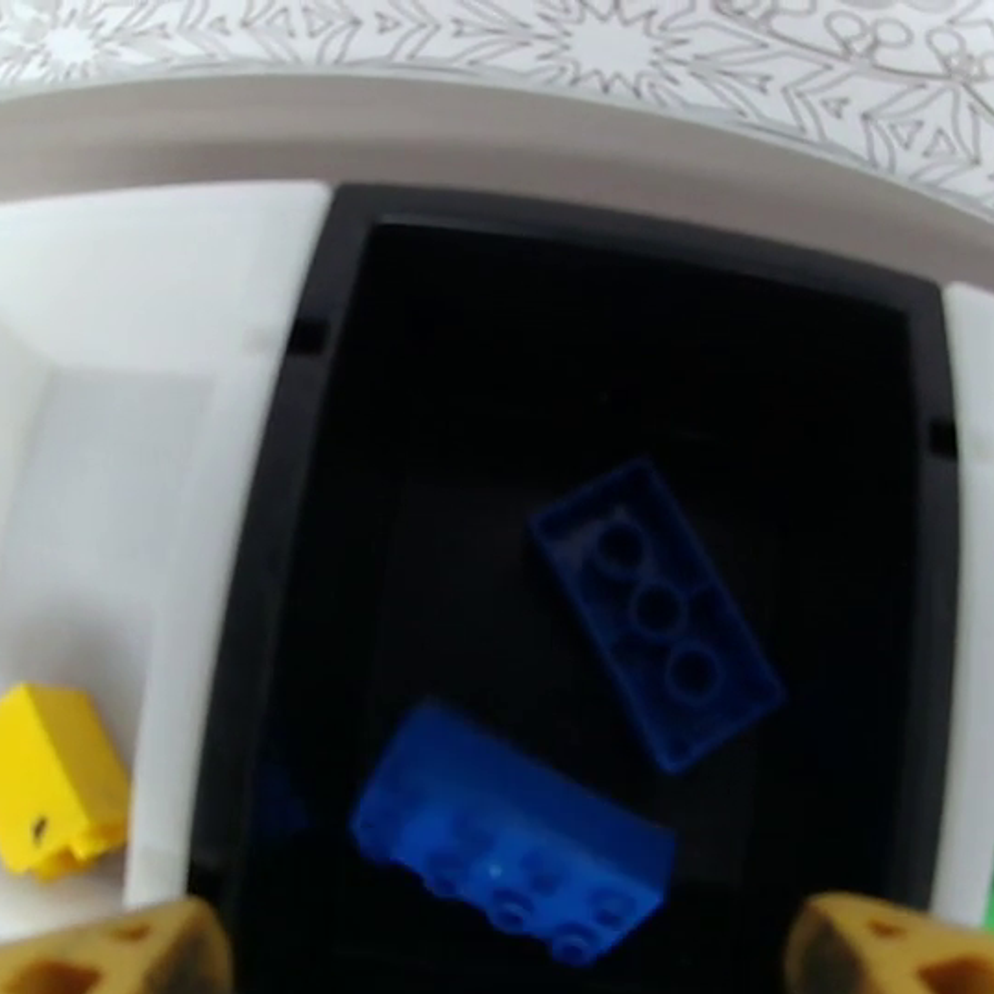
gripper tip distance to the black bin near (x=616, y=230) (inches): 4.5
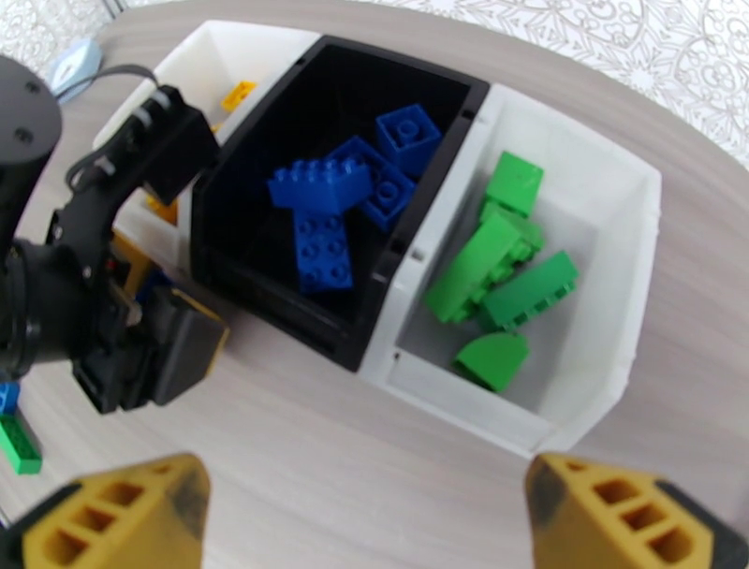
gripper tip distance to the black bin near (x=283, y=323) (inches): 5.3
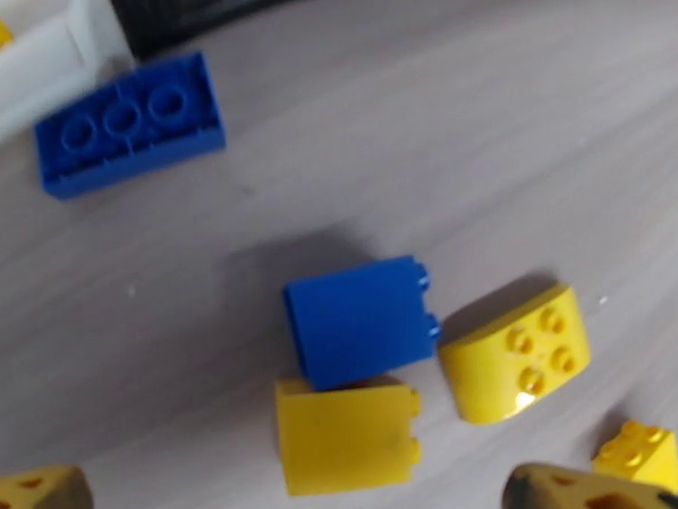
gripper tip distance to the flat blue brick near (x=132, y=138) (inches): 4.8
